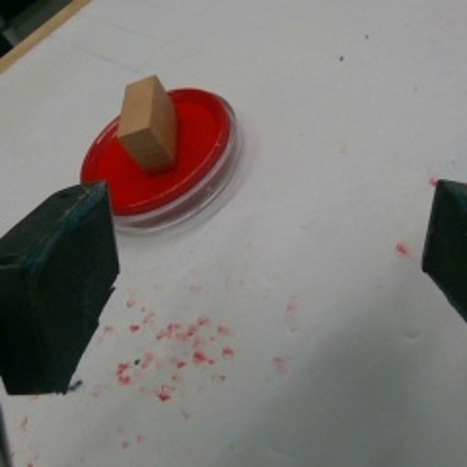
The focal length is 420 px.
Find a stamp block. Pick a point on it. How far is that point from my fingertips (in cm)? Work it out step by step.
Where the fingertips would meet: pixel (267, 215), depth ~ 10.8 cm
Stamp block: pixel (148, 123), depth ~ 16.3 cm
Ahead = object depth - fingertip depth = 16.3 - 10.8 = 5.5 cm
Right of the fingertips ~ -4.4 cm
Down from the fingertips ~ -3.8 cm
Straight-line distance = sqrt(ahead**2 + right**2 + down**2) = sqrt(5.5**2 + (-4.4)**2 + (-3.8)**2) = 8.0 cm
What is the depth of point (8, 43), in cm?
144.2
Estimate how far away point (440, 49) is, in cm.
18.6
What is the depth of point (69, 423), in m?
0.145
